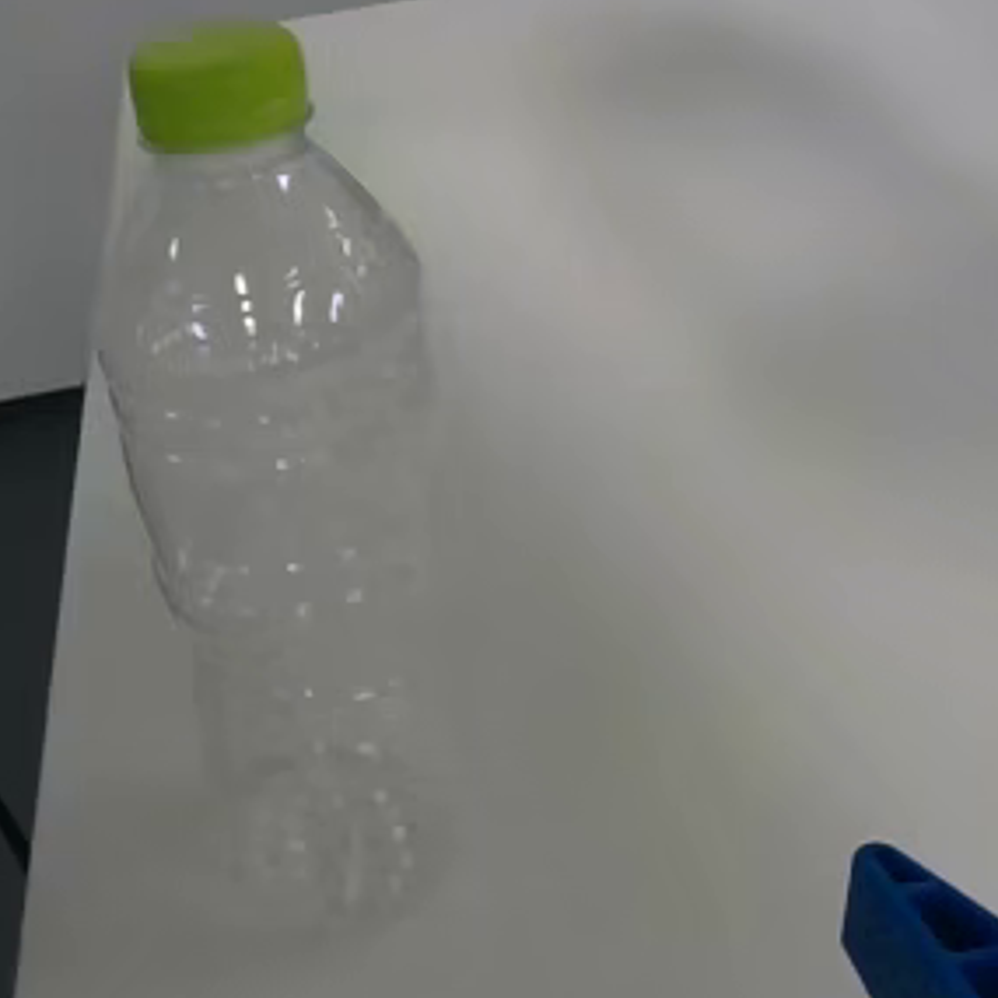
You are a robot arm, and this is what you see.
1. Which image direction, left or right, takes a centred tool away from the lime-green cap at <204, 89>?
Right
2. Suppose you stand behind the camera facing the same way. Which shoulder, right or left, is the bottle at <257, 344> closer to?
Left
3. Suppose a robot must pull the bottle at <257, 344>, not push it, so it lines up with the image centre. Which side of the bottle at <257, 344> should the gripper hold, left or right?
Right
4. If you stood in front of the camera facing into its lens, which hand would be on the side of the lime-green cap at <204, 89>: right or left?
Right
